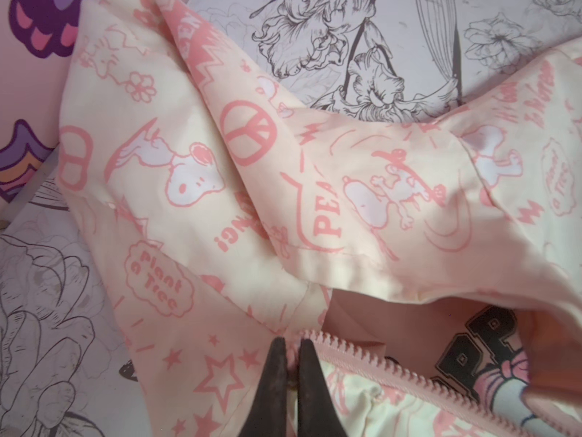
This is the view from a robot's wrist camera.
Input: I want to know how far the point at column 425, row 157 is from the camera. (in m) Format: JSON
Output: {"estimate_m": 0.139}
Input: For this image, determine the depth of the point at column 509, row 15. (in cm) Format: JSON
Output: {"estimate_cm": 20.5}
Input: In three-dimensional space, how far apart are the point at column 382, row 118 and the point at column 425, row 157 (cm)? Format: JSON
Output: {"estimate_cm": 6.0}
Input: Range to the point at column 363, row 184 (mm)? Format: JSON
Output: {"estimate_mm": 134}
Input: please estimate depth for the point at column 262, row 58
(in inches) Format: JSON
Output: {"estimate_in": 7.7}
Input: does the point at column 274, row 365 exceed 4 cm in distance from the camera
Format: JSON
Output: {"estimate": true}
